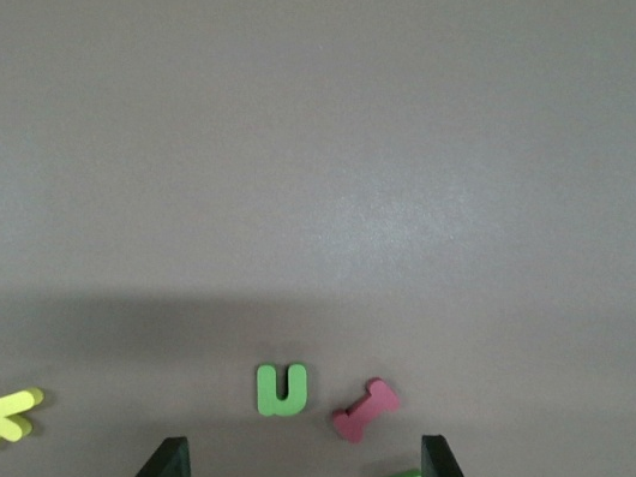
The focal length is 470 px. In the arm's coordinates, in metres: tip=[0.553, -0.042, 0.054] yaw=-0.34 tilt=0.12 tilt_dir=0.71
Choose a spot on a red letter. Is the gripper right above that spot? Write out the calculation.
Red letter: pixel (366, 410)
Going straight down, the gripper lands at: (305, 406)
Gap right in the picture ≈ 0.029 m
Gap up in the picture ≈ -0.002 m
Picture right, in the arm's axes = (cos(yaw), sin(yaw)) = (cos(-0.34), sin(-0.34)) = (0.943, -0.333)
Picture up, in the arm's axes = (-sin(yaw), cos(yaw)) = (0.333, 0.943)
Move = gap right × picture right + gap up × picture up = 0.029 × (0.943, -0.333) + (-0.002) × (0.333, 0.943) = (0.027, -0.012) m
Goal = tip + move = (0.553, -0.042) + (0.027, -0.012) = (0.580, -0.054) m
Distance to move = √(0.027² + (-0.012)²) = 0.030 m
Lined up (within 0.02 m)? 0.030 ≥ 0.02, so no
